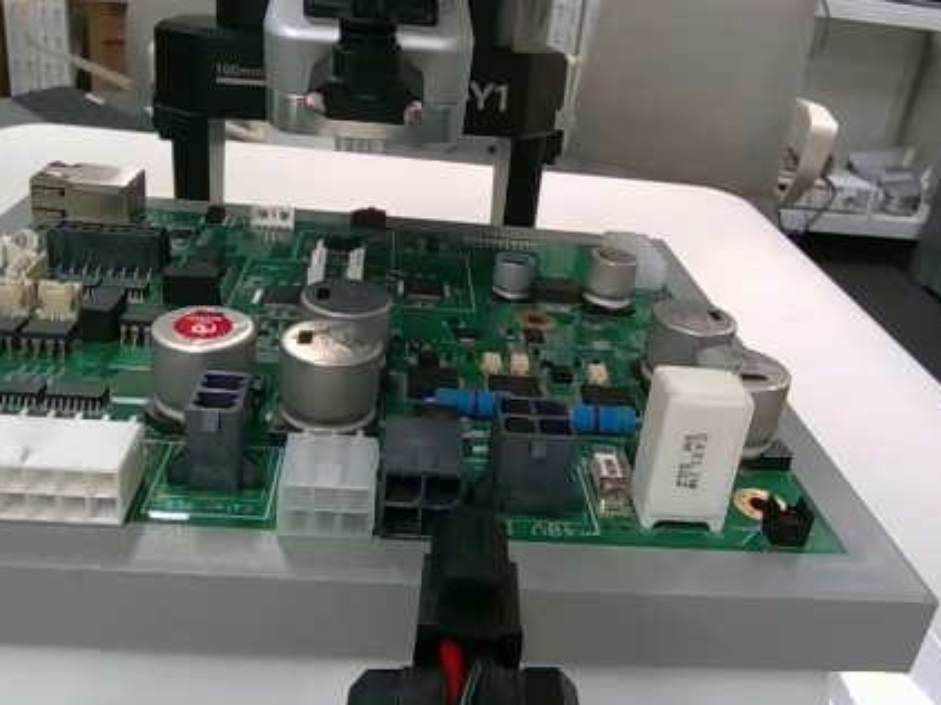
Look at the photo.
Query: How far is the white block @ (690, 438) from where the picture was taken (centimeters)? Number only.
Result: 13.1
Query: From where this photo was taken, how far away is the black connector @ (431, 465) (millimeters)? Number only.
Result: 135
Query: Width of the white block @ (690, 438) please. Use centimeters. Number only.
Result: 1.5
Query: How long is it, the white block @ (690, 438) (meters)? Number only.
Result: 0.025
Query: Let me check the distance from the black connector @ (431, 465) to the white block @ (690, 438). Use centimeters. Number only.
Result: 3.9
